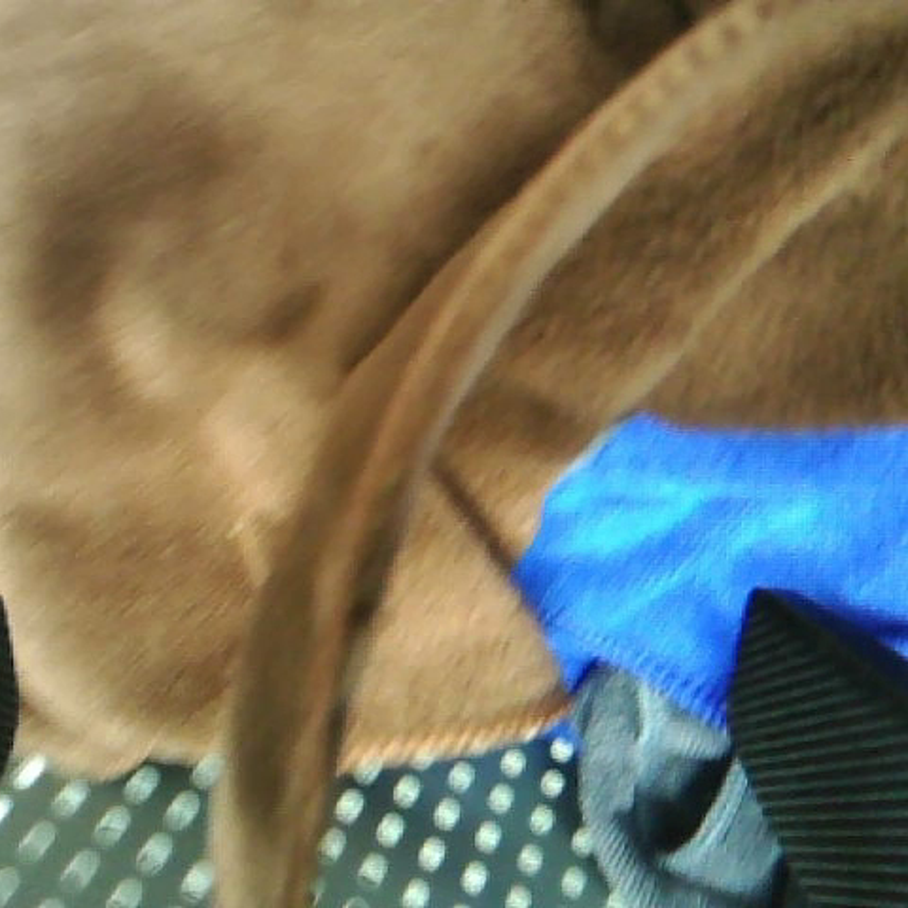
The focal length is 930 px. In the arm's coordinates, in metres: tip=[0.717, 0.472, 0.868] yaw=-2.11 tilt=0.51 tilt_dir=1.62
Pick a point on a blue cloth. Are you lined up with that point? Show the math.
Blue cloth: pixel (757, 532)
Going straight down, the gripper lands at: (373, 658)
Error right in the image ≈ 0.045 m
Error up in the image ≈ -0.019 m (measured parallel to the ground, though from here the point appears above the landing spot)
Image right, in the arm's axes = (cos(yaw), sin(yaw)) = (cos(-2.11), sin(-2.11)) = (-0.513, -0.858)
Image up, in the arm's axes = (-sin(yaw), cos(yaw)) = (0.858, -0.513)
Move = error right × image right + error up × image up = 0.045 × (-0.513, -0.858) + (-0.019) × (0.858, -0.513) = (-0.039, -0.029) m
Goal = tip + move = (0.717, 0.472) + (-0.039, -0.029) = (0.678, 0.443) m
Distance to move = √((-0.039)² + (-0.029)²) = 0.049 m
Lined up (within 0.02 m)? 0.049 ≥ 0.02, so no
